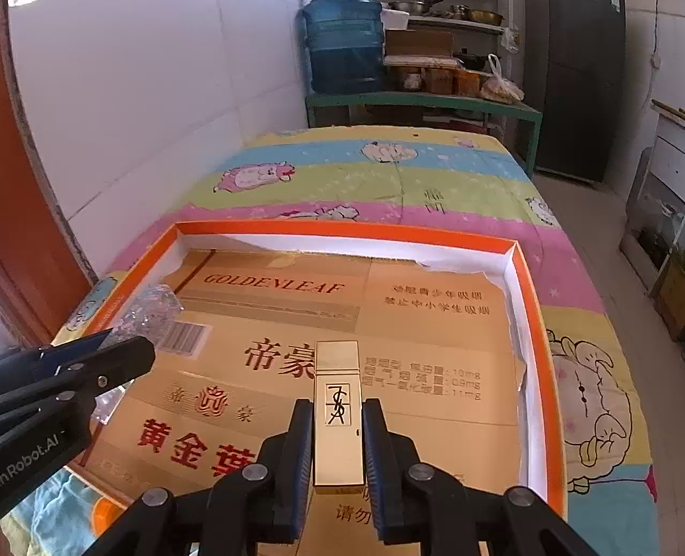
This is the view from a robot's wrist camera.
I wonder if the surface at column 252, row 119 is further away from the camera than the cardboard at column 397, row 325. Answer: yes
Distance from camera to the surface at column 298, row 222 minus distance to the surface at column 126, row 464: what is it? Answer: 121 mm.
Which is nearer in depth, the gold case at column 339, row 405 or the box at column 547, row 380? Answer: That's the gold case.
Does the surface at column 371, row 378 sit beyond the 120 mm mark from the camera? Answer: yes
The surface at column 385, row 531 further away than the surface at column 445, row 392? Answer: no
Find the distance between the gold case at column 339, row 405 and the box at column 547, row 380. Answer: Close to 111 mm.
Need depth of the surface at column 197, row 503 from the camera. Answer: Approximately 59 mm.
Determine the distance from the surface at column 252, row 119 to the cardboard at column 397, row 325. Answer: Roughly 645 mm.
